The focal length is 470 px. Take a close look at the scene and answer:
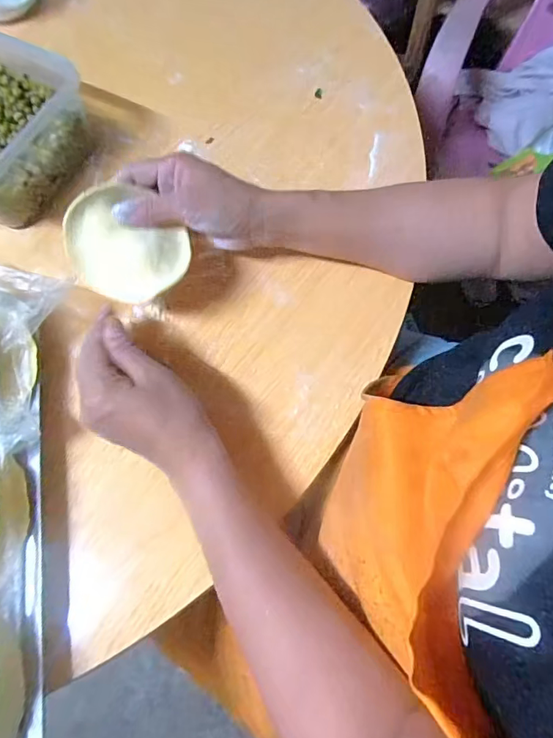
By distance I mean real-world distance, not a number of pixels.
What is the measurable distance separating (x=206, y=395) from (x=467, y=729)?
27.1cm

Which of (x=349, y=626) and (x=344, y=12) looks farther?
(x=344, y=12)

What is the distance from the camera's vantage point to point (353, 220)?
1.236 feet

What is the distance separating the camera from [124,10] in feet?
1.76

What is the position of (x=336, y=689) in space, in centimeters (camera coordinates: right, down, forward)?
(3.1, 17.0, 26.9)

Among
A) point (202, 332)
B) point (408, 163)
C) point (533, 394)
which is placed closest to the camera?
point (533, 394)

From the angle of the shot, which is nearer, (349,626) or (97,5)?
(349,626)

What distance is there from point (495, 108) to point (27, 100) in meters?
0.90

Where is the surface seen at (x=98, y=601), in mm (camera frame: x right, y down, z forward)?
(-132, 169, 360)

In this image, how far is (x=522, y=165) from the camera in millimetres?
901

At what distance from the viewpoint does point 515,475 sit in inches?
8.50

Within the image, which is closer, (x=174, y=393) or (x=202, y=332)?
(x=174, y=393)

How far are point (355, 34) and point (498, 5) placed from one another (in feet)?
2.40

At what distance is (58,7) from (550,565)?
2.416 feet

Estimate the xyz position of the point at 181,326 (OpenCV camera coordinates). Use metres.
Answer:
(-0.086, -0.040, 0.415)

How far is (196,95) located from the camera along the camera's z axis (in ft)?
1.65

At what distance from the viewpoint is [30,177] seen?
1.344 feet

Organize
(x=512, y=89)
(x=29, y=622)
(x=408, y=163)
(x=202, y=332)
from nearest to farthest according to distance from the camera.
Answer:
1. (x=29, y=622)
2. (x=202, y=332)
3. (x=408, y=163)
4. (x=512, y=89)

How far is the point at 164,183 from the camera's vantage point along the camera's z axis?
359 mm

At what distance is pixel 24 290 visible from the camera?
15.83 inches

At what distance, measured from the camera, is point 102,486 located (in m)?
0.38

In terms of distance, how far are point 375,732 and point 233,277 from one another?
33.1 centimetres

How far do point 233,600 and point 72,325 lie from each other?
0.27 metres
